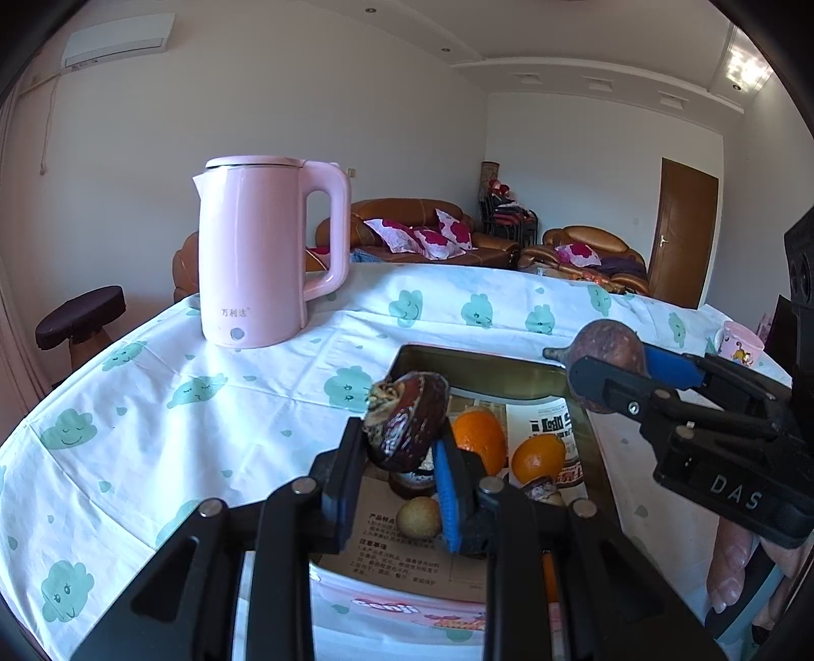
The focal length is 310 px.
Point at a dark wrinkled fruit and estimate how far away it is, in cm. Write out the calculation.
Position in the image: (405, 414)
Endpoints: (394, 471), (413, 372)
Size in the image = sqrt((413 - 394)^2 + (471 - 372)^2) = 101 px
Physical size ≈ 3.6 cm
Distance = focal length * physical size / size in the image = 310 * 3.6 / 101 = 11.0 cm
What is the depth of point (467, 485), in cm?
8.0
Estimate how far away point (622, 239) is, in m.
3.091
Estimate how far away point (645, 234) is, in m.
2.859
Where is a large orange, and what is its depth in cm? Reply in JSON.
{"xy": [476, 430], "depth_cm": 17.7}
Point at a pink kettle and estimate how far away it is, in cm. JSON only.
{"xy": [255, 290], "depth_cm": 31.3}
